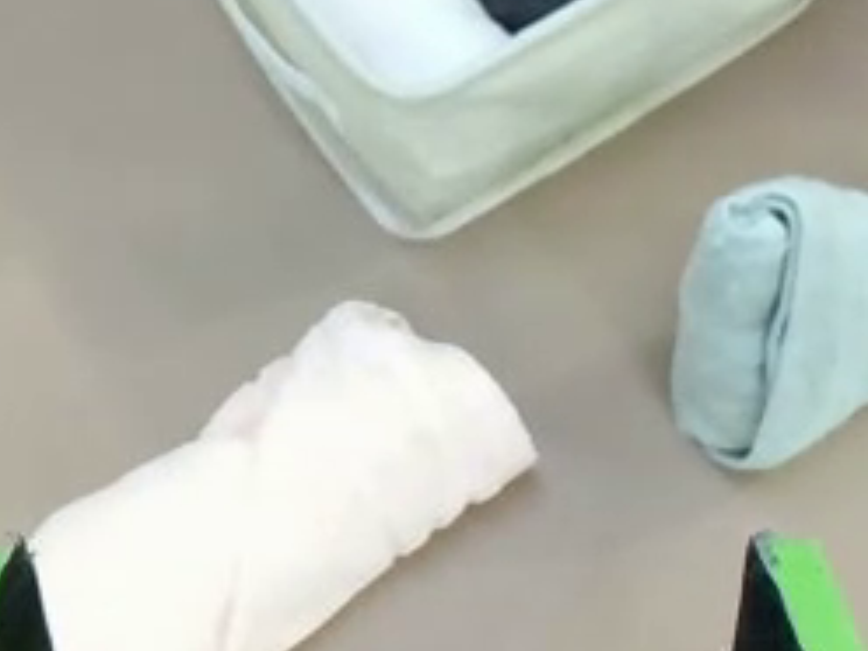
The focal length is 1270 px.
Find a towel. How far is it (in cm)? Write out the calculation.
Location: (232, 544)
Endpoints: (203, 431), (336, 612)
Apparent size = √((336 - 203)² + (612 - 431)²) = 225 px
True size ≈ 9.4 cm
Depth = focal length × true size / apparent size = 1270 × 9.4 / 225 = 53.1 cm
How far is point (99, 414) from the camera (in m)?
0.597
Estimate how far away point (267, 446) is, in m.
0.513
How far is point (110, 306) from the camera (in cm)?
62.0
